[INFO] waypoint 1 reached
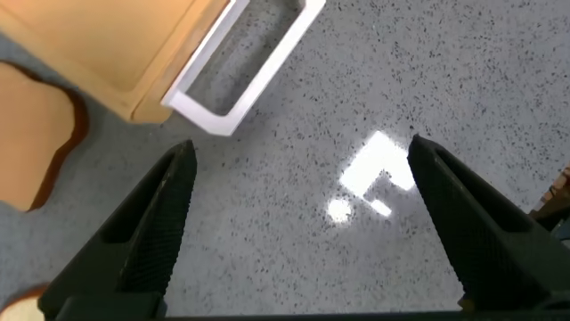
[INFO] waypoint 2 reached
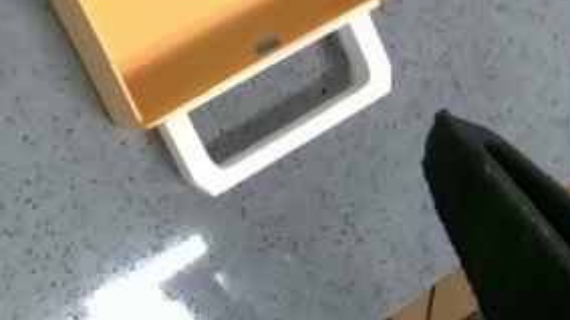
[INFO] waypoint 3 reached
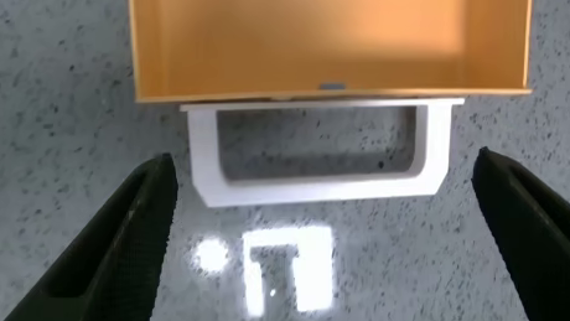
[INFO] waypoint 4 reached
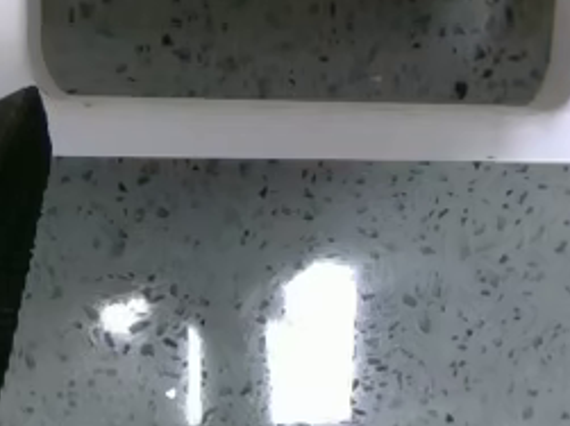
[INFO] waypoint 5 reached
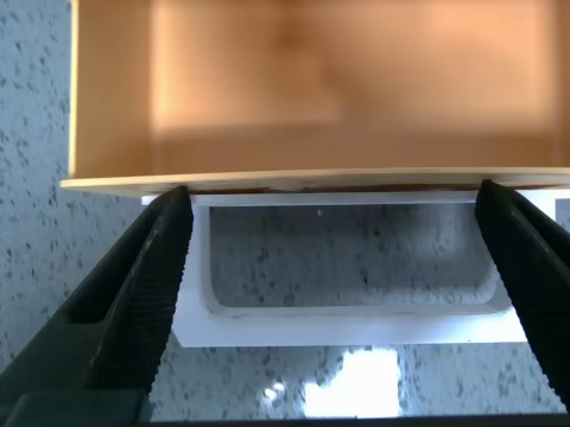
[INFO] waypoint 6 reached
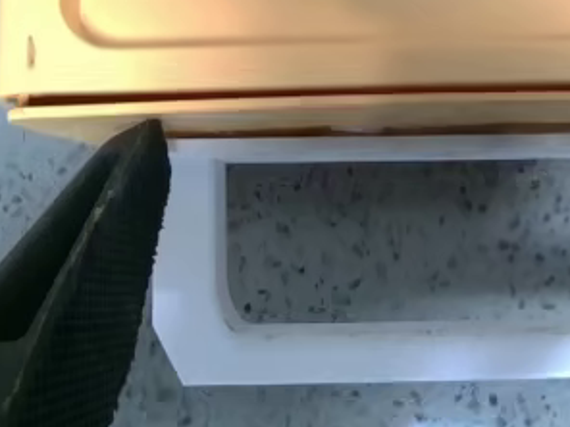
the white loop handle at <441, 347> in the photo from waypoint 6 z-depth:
5.6 in
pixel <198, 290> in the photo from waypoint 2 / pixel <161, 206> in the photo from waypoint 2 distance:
2.3 in
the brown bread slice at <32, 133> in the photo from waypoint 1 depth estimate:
9.6 in
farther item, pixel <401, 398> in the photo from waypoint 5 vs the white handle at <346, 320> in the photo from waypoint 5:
pixel <401, 398> in the photo from waypoint 5
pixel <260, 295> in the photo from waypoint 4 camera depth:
7.7 in
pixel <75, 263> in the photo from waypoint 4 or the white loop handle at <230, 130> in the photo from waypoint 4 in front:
the white loop handle at <230, 130> in the photo from waypoint 4
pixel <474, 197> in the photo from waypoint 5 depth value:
5.6 in
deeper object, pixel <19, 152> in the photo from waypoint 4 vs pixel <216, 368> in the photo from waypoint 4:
pixel <216, 368> in the photo from waypoint 4
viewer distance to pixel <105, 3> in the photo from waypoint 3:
9.2 in
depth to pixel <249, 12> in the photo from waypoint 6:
4.5 in
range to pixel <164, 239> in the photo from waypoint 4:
7.5 in
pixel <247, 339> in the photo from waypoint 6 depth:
5.8 in
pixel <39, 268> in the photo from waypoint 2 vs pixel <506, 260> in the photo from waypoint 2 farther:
pixel <39, 268> in the photo from waypoint 2
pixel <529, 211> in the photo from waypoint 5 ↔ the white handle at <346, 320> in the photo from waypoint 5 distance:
2.9 in
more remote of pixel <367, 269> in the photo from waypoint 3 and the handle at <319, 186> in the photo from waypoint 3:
pixel <367, 269> in the photo from waypoint 3
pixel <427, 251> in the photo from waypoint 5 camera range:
7.1 in
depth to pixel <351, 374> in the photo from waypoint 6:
5.7 in
